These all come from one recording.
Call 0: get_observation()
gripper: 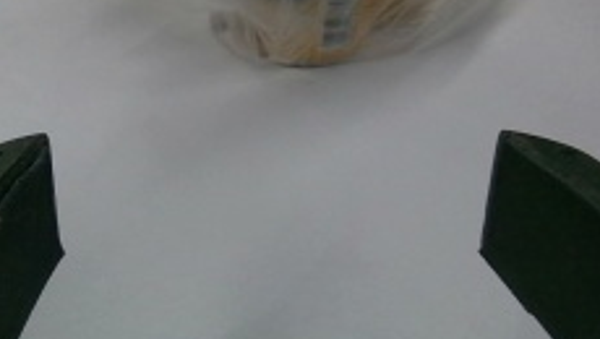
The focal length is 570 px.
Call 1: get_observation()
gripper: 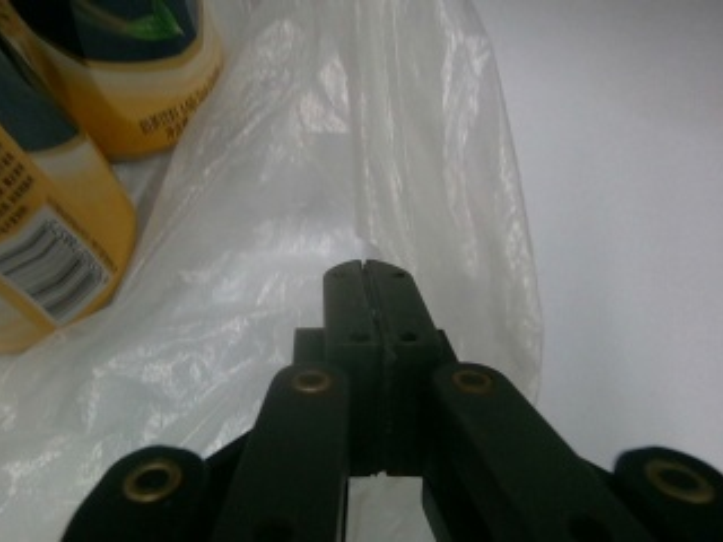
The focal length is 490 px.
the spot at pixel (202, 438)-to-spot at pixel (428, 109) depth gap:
0.068 meters
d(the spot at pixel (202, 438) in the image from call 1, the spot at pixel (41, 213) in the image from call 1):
0.056 meters
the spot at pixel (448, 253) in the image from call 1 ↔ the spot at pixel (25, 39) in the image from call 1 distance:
0.116 meters
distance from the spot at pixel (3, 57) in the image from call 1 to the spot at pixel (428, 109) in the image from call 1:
0.120 meters
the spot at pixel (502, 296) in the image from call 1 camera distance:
0.131 meters
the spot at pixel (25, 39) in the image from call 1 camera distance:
0.105 meters
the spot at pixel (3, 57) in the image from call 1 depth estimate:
0.080 meters
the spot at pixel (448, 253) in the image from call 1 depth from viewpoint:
0.137 meters
